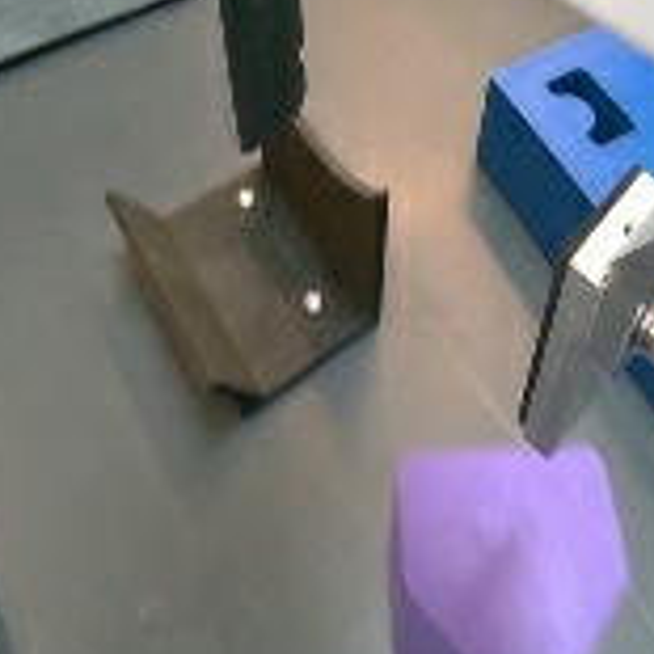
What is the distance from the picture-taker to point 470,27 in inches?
20.37

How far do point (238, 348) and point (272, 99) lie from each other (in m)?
0.211

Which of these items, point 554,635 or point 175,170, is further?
point 175,170

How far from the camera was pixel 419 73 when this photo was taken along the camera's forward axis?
488 millimetres

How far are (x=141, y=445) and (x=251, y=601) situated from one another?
0.286 ft

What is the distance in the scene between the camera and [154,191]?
1.406ft

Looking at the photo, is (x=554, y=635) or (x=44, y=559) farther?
(x=44, y=559)

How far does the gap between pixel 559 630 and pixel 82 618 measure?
230mm

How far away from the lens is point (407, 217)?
1.372ft

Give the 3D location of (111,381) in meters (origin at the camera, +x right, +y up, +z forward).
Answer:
(-0.115, -0.022, 0.359)

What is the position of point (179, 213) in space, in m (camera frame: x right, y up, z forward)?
(-0.089, 0.052, 0.409)

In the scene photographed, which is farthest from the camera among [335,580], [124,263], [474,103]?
[474,103]

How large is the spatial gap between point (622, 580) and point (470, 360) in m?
0.220

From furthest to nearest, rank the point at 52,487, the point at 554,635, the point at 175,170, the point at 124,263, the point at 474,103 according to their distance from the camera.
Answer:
the point at 474,103 > the point at 175,170 > the point at 124,263 > the point at 52,487 > the point at 554,635

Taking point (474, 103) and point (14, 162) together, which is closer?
point (14, 162)

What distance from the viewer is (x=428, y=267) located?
397 mm

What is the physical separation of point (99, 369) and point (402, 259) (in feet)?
0.591

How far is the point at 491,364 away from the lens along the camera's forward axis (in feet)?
1.188

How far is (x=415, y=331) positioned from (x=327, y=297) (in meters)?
0.052

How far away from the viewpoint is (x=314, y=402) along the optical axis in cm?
35.1

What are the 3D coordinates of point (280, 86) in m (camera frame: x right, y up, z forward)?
(-0.011, 0.042, 0.158)

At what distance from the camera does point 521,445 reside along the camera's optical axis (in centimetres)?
33.6

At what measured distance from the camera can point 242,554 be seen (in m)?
0.311
